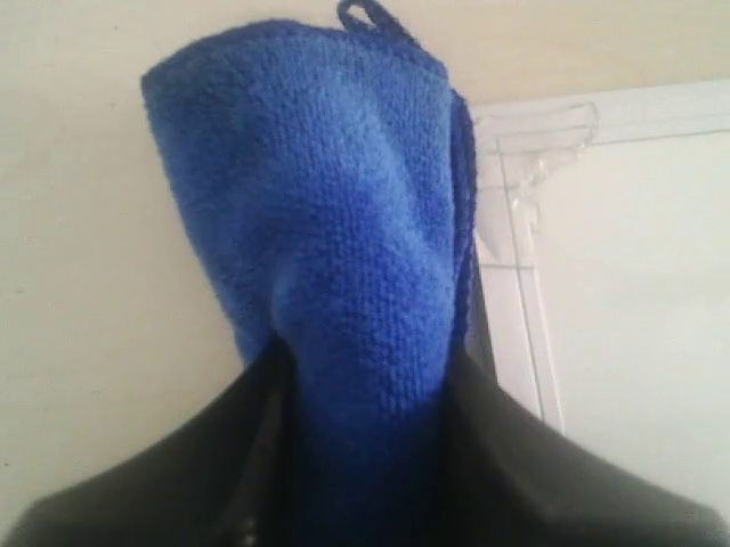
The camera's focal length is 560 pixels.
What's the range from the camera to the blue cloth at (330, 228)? About 9.6 centimetres.
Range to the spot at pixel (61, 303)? About 14.7 centimetres.
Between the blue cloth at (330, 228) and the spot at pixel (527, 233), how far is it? About 7.3 centimetres.
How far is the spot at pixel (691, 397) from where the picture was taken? About 14.2 centimetres.
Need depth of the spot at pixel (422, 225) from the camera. About 10.3 centimetres.
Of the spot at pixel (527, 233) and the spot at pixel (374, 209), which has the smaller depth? The spot at pixel (374, 209).
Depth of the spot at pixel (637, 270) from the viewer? About 14.8 centimetres.
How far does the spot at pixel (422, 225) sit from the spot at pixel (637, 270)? About 7.6 centimetres.
